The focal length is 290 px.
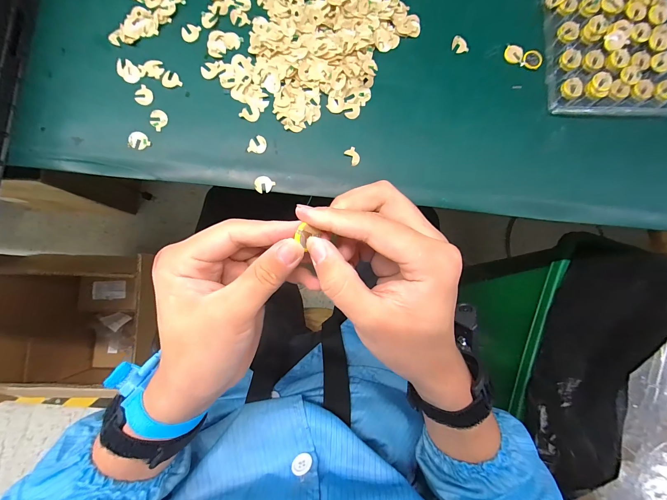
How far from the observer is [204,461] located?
281 mm

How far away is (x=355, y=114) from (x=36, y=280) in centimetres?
86.7

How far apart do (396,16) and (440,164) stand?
164mm

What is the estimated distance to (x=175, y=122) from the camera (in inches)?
11.87

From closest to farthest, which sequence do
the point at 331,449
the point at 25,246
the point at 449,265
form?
1. the point at 449,265
2. the point at 331,449
3. the point at 25,246

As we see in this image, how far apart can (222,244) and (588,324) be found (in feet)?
1.473

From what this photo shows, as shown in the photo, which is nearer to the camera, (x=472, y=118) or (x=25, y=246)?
(x=472, y=118)

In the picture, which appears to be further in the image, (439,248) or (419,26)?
(419,26)

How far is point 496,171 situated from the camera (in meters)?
0.310

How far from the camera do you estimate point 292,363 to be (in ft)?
1.320

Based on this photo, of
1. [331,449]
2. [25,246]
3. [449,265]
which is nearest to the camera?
[449,265]

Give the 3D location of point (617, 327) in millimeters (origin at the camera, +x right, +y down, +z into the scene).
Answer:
(324, 88, 328)

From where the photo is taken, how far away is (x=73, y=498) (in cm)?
20.1

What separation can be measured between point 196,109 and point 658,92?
48.0 centimetres

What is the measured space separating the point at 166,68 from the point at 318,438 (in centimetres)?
41.4

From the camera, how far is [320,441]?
29.1cm

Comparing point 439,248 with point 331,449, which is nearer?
point 439,248

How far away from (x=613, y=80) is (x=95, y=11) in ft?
1.783

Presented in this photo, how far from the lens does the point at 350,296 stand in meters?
0.169

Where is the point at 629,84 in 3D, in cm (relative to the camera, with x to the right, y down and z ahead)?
(30.4, -17.0, 29.6)

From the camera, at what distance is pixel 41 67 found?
302 millimetres

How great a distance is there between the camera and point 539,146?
31.2cm

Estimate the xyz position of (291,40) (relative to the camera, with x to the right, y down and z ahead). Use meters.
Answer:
(-0.044, -0.221, 0.303)
